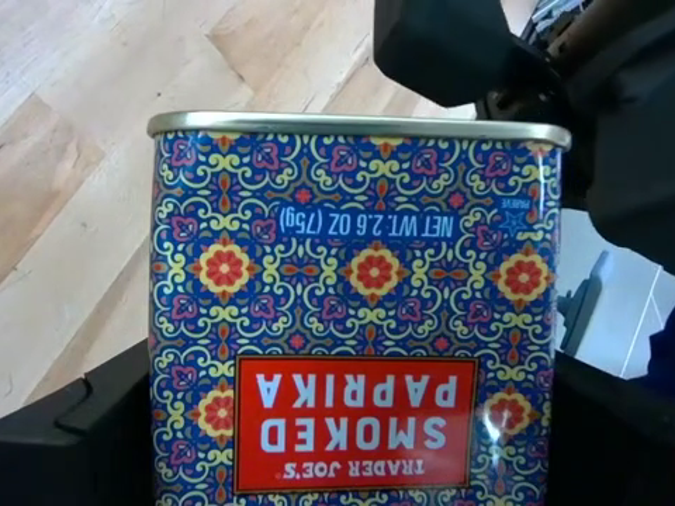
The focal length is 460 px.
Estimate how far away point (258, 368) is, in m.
0.067
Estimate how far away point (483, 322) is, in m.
0.069
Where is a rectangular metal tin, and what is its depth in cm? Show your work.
Location: (353, 309)
Opposite edges: (151, 308), (554, 308)
Span in pixels = 554 − 151 = 403 px
True span ≈ 6.1 cm
Distance from the camera = focal length × true span / span in pixels = 460 × 6.1 / 403 = 7.0 cm
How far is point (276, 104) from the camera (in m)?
0.301
